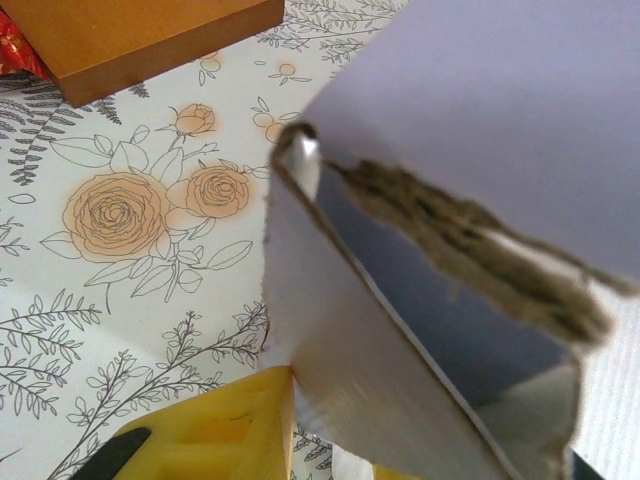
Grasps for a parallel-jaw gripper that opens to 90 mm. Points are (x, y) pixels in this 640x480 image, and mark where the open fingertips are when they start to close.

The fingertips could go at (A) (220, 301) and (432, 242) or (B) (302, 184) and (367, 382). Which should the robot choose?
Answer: A

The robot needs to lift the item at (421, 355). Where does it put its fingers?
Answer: [[248, 267], [378, 229]]

